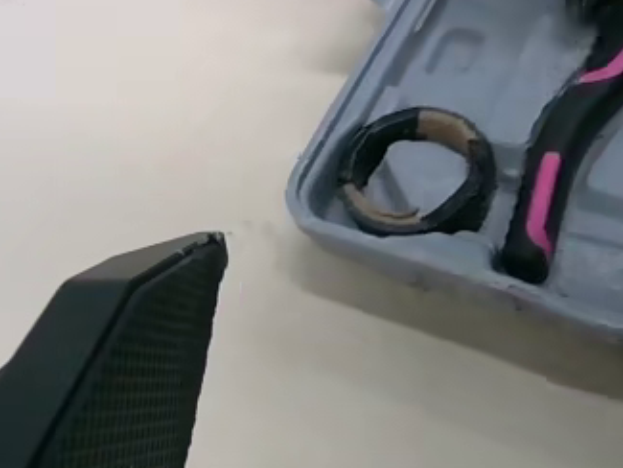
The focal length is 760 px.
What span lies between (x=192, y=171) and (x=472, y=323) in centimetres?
11.2

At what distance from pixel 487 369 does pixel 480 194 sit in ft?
0.153

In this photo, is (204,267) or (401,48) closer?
(204,267)

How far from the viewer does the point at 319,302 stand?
21.7cm

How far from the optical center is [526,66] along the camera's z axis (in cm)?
23.0

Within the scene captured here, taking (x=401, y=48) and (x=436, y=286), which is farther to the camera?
(x=401, y=48)

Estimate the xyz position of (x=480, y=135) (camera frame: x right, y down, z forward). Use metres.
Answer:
(0.048, -0.028, 0.213)

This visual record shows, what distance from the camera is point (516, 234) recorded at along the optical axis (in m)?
0.184

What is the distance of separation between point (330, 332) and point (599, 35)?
0.120 meters

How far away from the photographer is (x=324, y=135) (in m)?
0.219

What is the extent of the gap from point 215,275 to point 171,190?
0.162 meters

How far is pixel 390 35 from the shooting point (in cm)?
24.0

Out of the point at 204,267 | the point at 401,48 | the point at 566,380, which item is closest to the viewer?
the point at 204,267

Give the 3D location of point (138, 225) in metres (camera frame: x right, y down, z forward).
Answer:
(-0.055, -0.003, 0.254)

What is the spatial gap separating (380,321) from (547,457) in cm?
5.7

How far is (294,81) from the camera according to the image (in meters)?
0.274

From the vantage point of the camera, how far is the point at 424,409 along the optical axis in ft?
0.625

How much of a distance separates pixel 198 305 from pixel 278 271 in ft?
0.433

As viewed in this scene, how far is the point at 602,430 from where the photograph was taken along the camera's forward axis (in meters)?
0.175

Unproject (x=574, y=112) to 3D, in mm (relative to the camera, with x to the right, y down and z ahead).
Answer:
(72, -33, 200)

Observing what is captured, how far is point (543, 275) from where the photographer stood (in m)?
0.183

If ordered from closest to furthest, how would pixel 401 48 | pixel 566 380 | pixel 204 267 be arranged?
1. pixel 204 267
2. pixel 566 380
3. pixel 401 48
